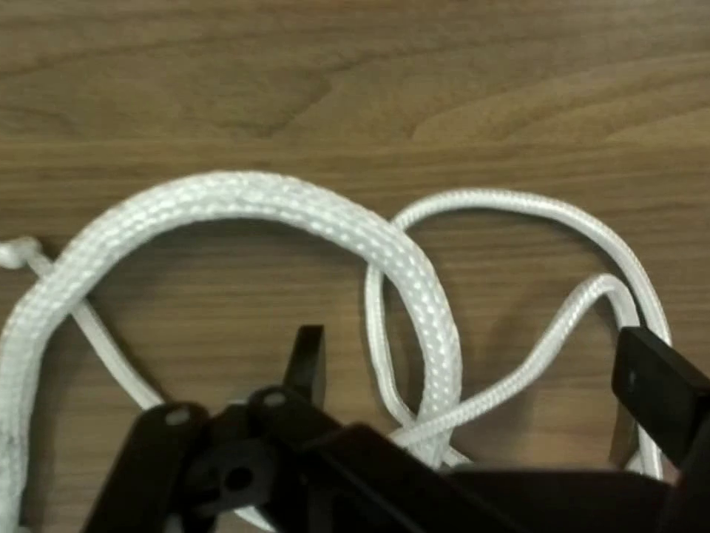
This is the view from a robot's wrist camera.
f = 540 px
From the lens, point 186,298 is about 0.191 meters away.
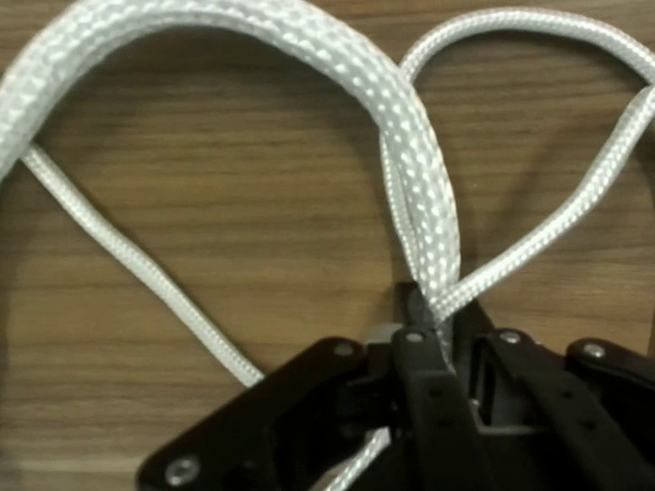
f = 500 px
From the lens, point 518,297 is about 0.168 meters away.
